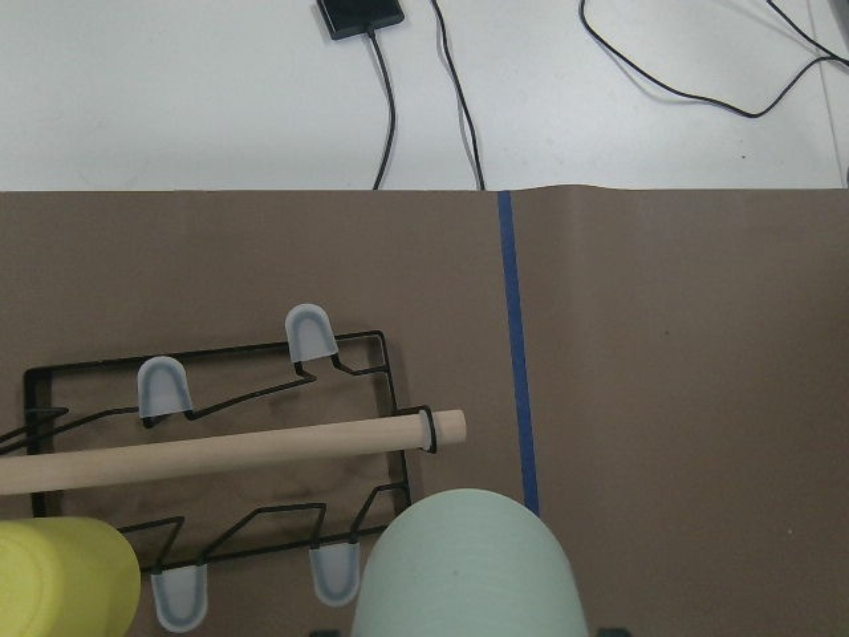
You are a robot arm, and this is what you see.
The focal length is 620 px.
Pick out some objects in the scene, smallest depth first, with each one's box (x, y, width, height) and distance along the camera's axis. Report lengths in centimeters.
yellow cup: [0, 518, 141, 119]; 24.0 cm
black wire dish rack: [0, 330, 436, 302]; 38.4 cm

